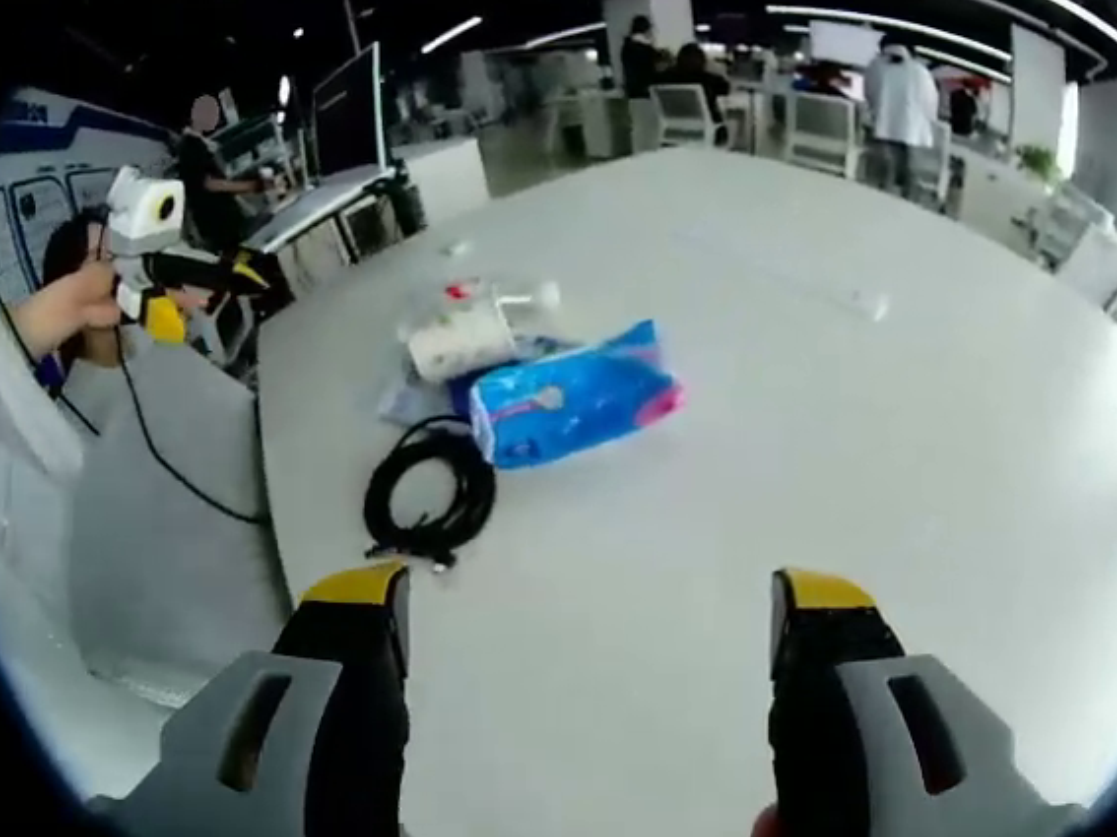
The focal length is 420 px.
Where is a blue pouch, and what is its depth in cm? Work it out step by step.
Position in the image: (546, 410)
Edges: (473, 432), (660, 370)
Size in the image = √((660 − 473)² + (432 − 370)²) = 197 px
Physical size ≈ 13.1 cm
Distance = focal length × physical size ÷ size in the image = 420 × 13.1 ÷ 197 = 27.9 cm
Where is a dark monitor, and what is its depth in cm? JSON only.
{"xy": [349, 95], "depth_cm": 53.1}
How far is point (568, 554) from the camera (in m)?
0.24
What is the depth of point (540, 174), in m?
3.76
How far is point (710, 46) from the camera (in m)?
2.62
